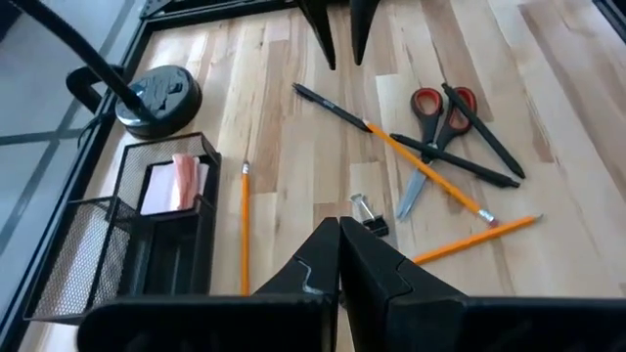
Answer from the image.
For a person standing opposite the camera and facing it, which side of the scissors seen at (455, 126) is the orange pencil seen at (246, 165) on from their point of view, right or left? Answer in JSON.
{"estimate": "right"}

Facing the camera, which way do I nudge the scissors seen at (455, 126) so it gets nearer the orange pencil seen at (246, 165), my left or right? Answer in JSON.
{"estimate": "right"}

